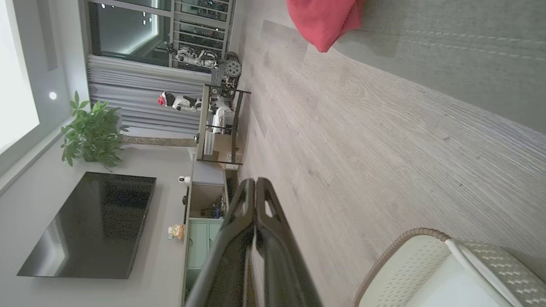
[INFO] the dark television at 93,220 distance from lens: 216.5 centimetres
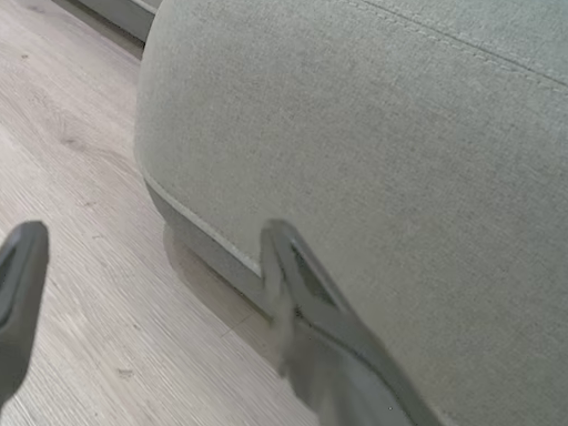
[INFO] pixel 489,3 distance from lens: 35.3 centimetres
